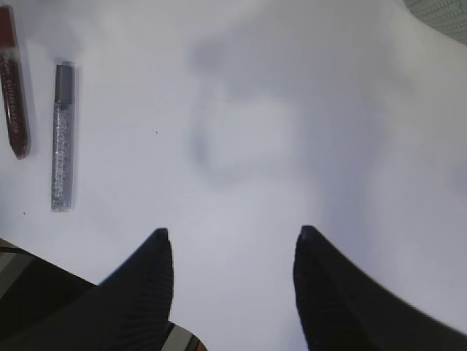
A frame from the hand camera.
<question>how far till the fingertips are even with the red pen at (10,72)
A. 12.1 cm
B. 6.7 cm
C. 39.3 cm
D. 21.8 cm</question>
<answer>D</answer>
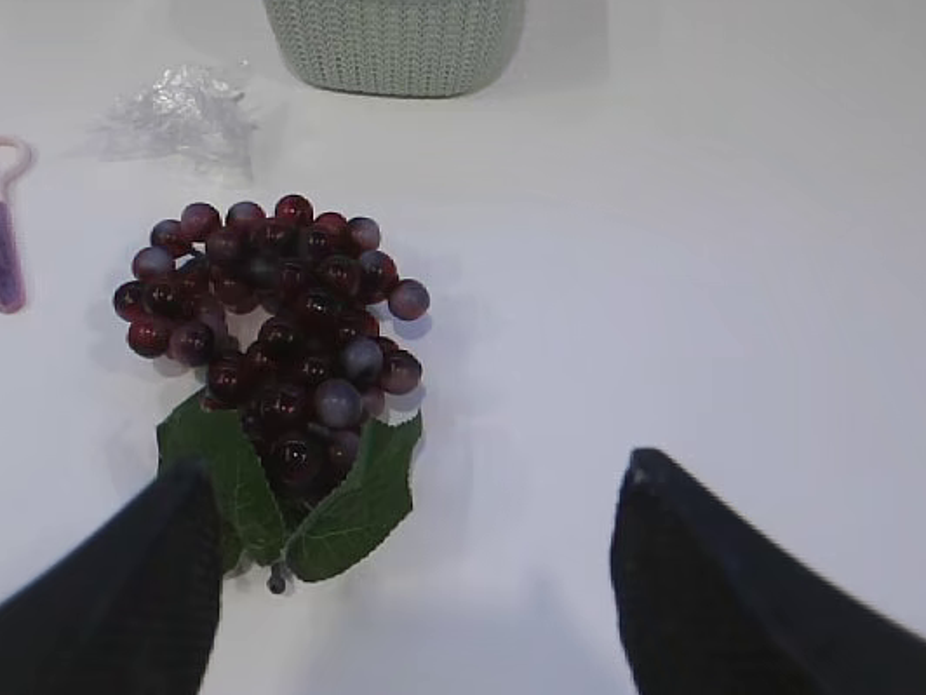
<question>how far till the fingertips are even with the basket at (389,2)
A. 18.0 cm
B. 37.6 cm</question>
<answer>B</answer>
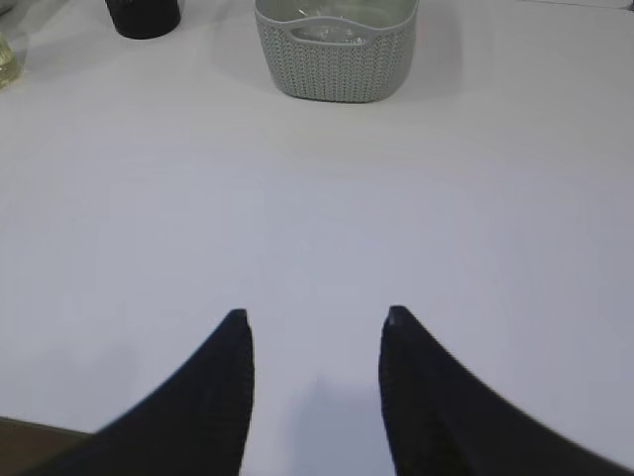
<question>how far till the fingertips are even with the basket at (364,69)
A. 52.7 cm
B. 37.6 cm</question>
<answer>B</answer>
